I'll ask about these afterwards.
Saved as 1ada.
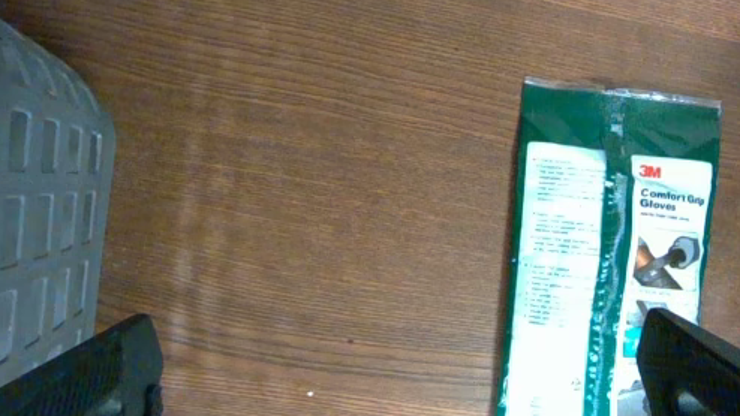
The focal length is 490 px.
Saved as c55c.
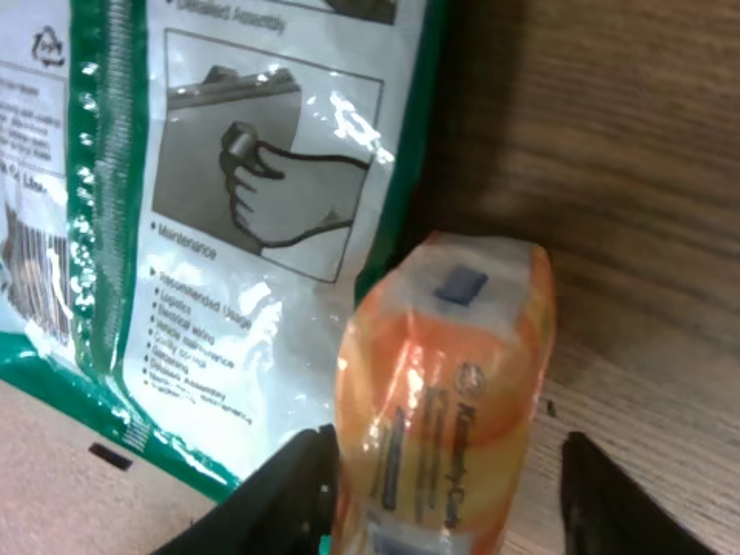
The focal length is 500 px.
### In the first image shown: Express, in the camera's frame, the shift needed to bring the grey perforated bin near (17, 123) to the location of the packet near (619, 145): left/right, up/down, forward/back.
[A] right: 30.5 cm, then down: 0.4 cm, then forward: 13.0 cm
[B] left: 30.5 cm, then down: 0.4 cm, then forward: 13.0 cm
[A] right: 30.5 cm, then down: 0.4 cm, then forward: 13.0 cm

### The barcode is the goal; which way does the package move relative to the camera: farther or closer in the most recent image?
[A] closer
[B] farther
[B] farther

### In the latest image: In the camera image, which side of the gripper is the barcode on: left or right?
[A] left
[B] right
[A] left

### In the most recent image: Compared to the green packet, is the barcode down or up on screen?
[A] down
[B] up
[A] down

